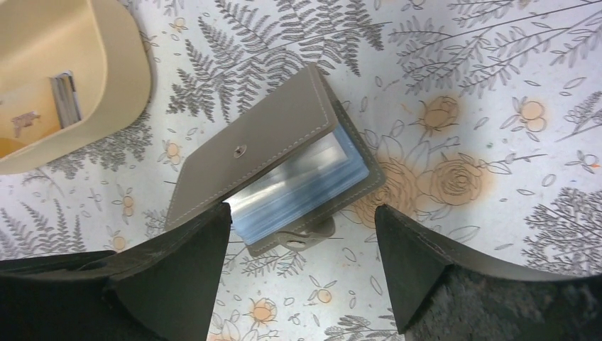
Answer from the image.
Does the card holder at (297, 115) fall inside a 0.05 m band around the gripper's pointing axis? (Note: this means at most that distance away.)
yes
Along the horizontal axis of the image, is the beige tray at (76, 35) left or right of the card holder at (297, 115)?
left
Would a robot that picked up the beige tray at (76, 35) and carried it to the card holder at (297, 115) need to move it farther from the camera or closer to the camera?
closer
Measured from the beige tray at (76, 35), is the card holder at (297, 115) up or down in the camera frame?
down
